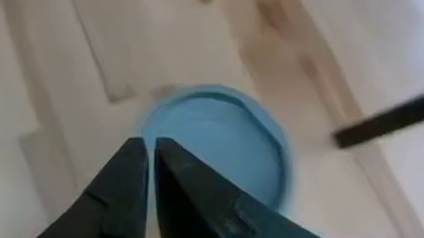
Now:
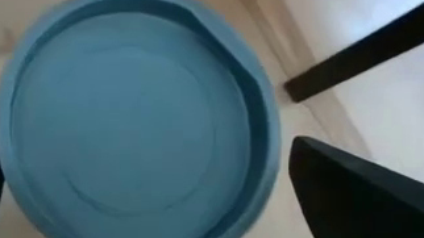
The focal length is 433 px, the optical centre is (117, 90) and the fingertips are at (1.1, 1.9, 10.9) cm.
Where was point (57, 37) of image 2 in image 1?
[164, 111]
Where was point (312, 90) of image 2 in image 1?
[355, 141]
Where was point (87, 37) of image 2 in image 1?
[182, 112]
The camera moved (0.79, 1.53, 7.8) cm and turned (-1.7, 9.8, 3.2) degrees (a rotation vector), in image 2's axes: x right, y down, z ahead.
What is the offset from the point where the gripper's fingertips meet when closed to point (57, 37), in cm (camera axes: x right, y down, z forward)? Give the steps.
Same point in image 1: (164, 111)
Lens distortion: small
With the camera's turn undone = (164, 111) rotated by (1.7, -9.8, -3.2) degrees = (90, 97)
Disparity in y = 97 - 37 = 60 px
Pixels from centre = 97 - 90 = 7 px
Depth = (focal length * move down - pixels from centre * move ahead) / disparity = (433 * 1.53 - 7 * 7.8) / 60 = (662.49 - 54.6) / 60 = 607.89 / 60 = 10.1 cm
Right of the camera = (x - centre x) * depth / focal length = (57 - 117) * 10.1 / 433 = -1.4 cm
Down from the camera = (y - centre y) * depth / focal length = (37 - 90) * 10.1 / 433 = -1.2 cm
From the fingertips = (right, down, depth) - fingertips = (-1.4, -1.2, 10.1) - (1.1, 1.9, 10.9) = (-2.5, -3.1, -0.8) cm
Between the fingers? no
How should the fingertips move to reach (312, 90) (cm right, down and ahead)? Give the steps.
Same point in image 1: (355, 141)
Lens distortion: small
With the camera's turn undone = (355, 141) rotated by (1.7, -9.8, -3.2) degrees = (268, 114)
Disparity in x = 268 - 312 = -44 px
Pixels from centre = 268 - 117 = 151 px
Depth = (focal length * move right - pixels from centre * move ahead) / disparity = (433 * 0.79 - 151 * 7.8) / (-44) = (342.07 - 1177.8) / (-44) = -835.73 / (-44) = 19.0 cm
Right of the camera = (x - centre x) * depth / focal length = (312 - 117) * 19.0 / 433 = 8.6 cm
Down from the camera = (y - centre y) * depth / focal length = (90 - 90) * 19.0 / 433 = 0.0 cm
From the fingertips = (right, down, depth) - fingertips = (8.6, 0.0, 19.0) - (1.1, 1.9, 10.9) = (7.5, -1.9, 8.1) cm
Between the fingers? no
